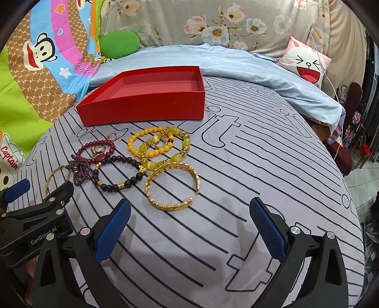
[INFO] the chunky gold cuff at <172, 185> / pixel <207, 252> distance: 8 centimeters
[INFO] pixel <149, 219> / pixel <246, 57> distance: 106 centimeters
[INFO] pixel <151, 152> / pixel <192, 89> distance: 23 centimeters
